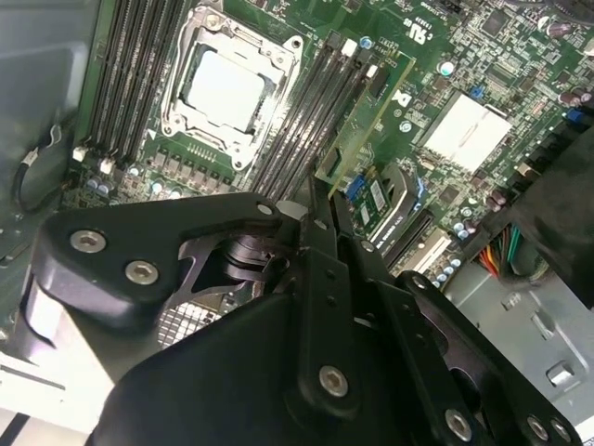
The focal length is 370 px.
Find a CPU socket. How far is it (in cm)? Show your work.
Position in the image: (232, 79)
Edges: (205, 142), (248, 28)
Apparent size = sqrt((248 - 205)^2 + (142 - 28)^2) = 122 px
Physical size ≈ 8.2 cm
Depth = focal length * physical size / apparent size = 370 * 8.2 / 122 = 24.9 cm
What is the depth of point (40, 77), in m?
0.213
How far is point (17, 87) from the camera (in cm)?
19.7
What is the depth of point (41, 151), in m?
0.246
